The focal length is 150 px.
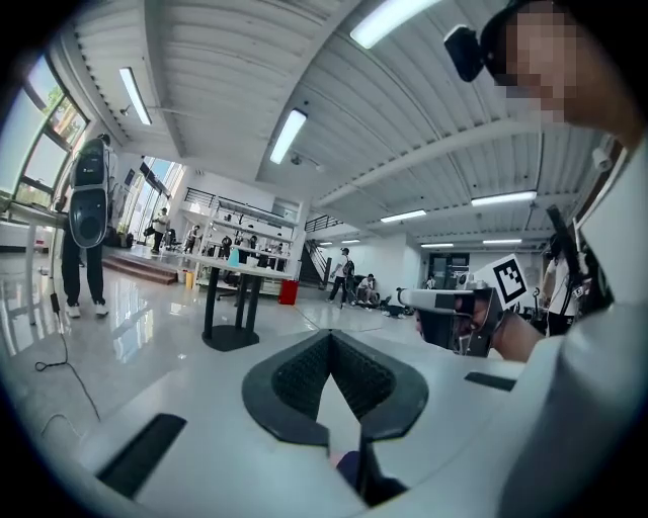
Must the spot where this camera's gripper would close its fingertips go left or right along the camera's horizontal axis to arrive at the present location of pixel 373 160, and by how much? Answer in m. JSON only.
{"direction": "right", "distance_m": 0.789}

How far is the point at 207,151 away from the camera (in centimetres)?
242.4

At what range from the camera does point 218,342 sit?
113.8 cm

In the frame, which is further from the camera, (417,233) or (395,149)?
(417,233)

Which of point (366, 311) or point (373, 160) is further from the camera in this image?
point (366, 311)

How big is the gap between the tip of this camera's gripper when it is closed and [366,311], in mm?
4332

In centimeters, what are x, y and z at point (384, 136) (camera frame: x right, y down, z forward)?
(82.2, -179.4, 180.2)

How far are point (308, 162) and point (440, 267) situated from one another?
6.28 meters

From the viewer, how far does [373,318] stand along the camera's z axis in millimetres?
3381

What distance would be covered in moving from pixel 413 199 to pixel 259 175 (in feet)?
12.52

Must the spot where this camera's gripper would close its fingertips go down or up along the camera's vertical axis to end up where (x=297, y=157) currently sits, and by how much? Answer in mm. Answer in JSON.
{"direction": "up", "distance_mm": 1710}

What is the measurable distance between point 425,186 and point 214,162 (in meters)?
4.73

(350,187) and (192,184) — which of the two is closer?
(350,187)

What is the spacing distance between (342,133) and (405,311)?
4.61 meters

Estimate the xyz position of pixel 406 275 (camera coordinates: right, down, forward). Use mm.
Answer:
(2886, 626, 5237)

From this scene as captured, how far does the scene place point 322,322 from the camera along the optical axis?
8.397ft

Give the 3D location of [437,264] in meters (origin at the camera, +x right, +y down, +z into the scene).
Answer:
(4.643, 0.248, 5.649)

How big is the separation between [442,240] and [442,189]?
2988 mm

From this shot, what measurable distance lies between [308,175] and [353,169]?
107.3cm

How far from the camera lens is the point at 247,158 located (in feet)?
8.96

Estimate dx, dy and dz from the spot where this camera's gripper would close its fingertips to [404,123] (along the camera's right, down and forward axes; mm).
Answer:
(1002, -1837, 1388)

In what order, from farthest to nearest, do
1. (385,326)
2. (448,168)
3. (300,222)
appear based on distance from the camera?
(300,222), (385,326), (448,168)

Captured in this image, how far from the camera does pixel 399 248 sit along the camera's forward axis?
5.26 m

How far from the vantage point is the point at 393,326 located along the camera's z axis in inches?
114.96

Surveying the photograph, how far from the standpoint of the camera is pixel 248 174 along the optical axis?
323.2 cm

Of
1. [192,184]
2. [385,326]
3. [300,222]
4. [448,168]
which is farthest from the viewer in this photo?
[192,184]

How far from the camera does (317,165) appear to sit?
9.114ft
